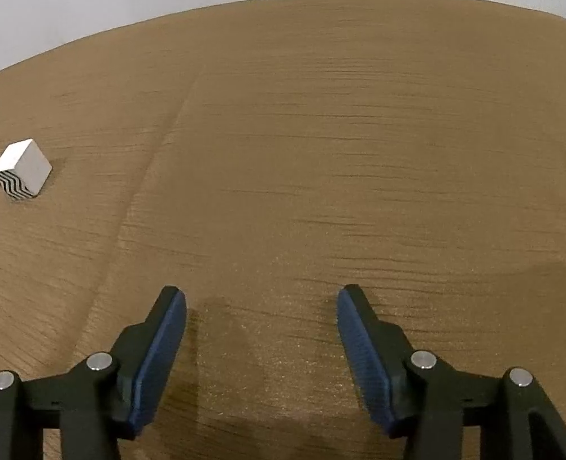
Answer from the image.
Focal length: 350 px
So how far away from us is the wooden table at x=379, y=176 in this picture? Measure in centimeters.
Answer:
about 15.4 centimeters
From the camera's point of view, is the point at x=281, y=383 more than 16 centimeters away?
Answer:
no
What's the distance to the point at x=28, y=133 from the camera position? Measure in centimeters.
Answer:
about 25.0 centimeters
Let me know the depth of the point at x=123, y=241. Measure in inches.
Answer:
about 6.3 inches
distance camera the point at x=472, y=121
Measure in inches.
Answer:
about 6.4 inches
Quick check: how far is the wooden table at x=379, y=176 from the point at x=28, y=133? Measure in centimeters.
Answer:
about 30.3 centimeters
